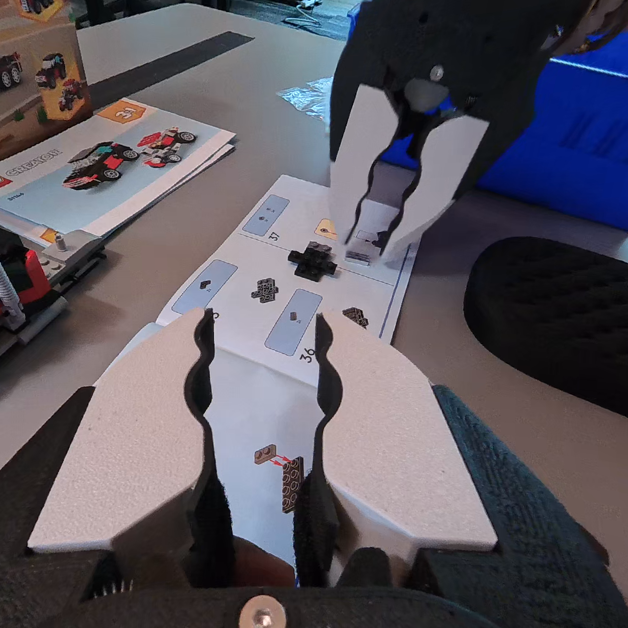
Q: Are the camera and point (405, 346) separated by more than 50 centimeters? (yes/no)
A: no
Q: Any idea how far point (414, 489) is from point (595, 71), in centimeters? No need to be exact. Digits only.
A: 35
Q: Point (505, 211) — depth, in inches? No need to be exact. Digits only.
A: 15
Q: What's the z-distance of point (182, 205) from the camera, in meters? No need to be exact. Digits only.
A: 0.30
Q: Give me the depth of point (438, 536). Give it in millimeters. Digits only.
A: 63
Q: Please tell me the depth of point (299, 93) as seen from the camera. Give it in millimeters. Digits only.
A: 494
